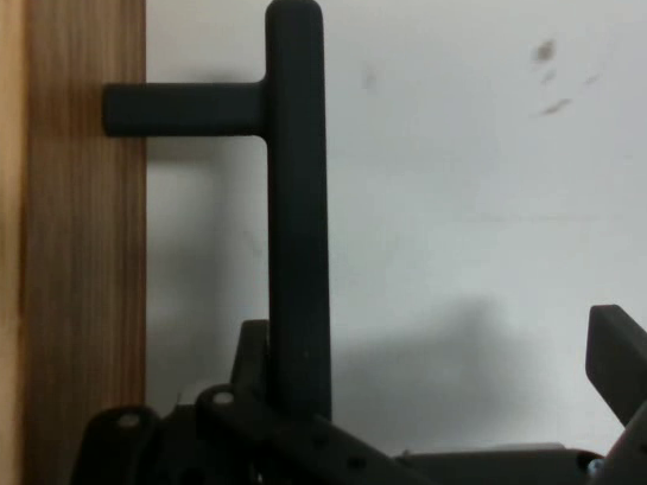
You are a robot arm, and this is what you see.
* **nearest pick (the drawer handle at (295, 202), the surface at (205, 27)):** the drawer handle at (295, 202)
* **the surface at (545, 171) observed depth:** 236 mm
* **the surface at (427, 190) depth:** 234 mm
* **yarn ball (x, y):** not in this picture
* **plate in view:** NO
